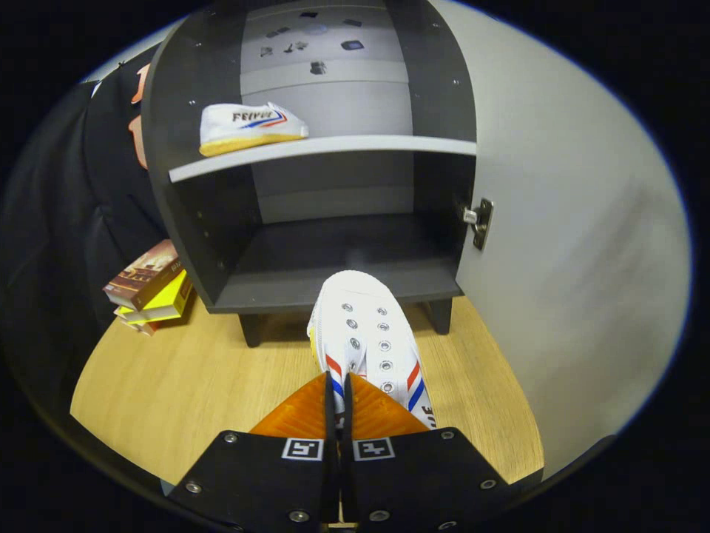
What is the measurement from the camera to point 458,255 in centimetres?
31.2

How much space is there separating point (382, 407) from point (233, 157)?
9.78 inches

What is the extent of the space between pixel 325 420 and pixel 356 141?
9.00 inches

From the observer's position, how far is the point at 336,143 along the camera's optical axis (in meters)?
0.188

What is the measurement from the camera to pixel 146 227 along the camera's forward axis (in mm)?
636

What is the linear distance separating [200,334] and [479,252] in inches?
18.88

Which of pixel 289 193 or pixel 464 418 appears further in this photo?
pixel 289 193

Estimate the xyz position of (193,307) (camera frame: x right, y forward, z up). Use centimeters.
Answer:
(-35.6, 44.3, -10.1)

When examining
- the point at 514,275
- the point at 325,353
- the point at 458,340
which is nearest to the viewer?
the point at 325,353

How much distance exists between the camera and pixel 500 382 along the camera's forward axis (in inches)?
10.76

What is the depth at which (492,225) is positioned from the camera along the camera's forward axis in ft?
0.707

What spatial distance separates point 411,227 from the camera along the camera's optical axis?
459 mm

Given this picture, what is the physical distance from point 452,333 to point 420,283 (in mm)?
147

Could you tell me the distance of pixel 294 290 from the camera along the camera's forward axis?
302 mm

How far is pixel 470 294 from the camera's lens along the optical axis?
0.895 ft

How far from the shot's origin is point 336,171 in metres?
0.469

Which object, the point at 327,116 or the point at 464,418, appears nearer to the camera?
the point at 464,418

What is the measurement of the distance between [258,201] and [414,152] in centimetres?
35.8

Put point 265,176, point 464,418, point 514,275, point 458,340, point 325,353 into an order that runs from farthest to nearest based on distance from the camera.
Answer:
1. point 265,176
2. point 458,340
3. point 464,418
4. point 514,275
5. point 325,353

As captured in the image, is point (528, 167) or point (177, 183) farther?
point (177, 183)

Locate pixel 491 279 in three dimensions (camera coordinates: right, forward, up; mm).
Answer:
(146, 230, -14)

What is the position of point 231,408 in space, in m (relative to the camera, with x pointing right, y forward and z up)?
(-0.171, 0.251, -0.227)
